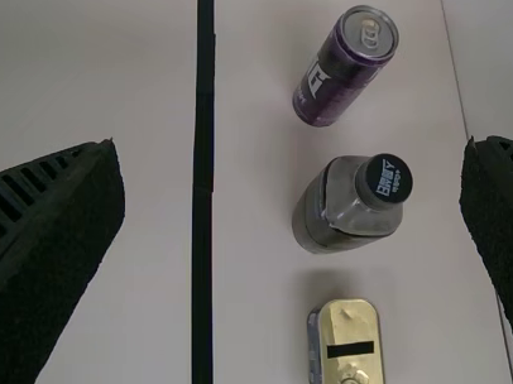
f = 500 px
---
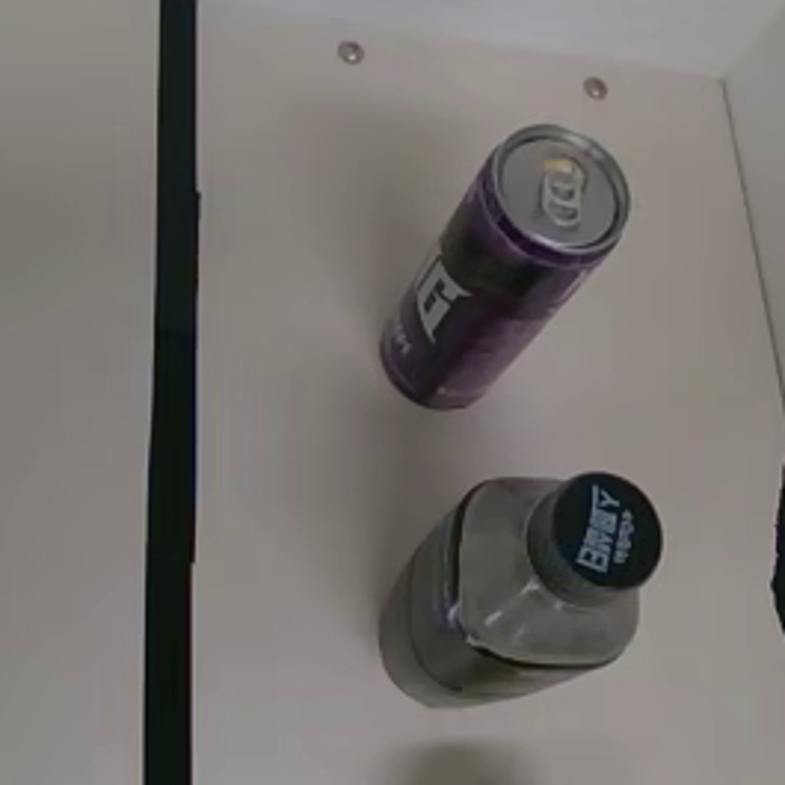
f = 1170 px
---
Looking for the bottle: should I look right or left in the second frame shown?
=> right
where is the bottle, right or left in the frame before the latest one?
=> right
